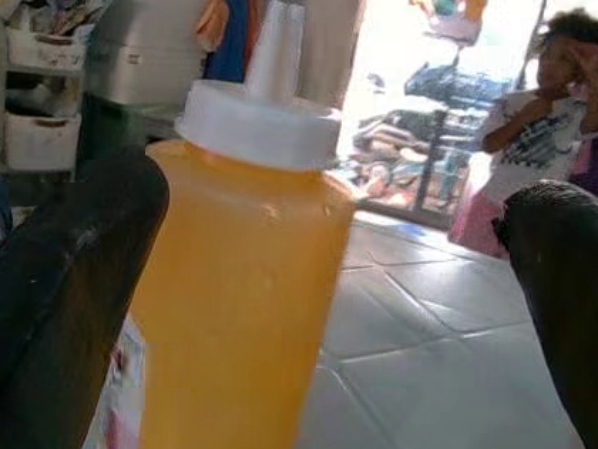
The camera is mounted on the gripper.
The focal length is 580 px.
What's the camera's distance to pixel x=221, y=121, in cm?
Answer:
13.5 cm
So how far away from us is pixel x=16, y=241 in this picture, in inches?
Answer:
2.6 in
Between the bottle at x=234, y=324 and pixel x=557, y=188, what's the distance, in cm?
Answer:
7.9 cm
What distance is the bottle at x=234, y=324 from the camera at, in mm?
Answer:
141 mm
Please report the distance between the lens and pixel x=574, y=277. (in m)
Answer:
0.080 m
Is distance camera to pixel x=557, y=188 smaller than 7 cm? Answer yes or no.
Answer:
no
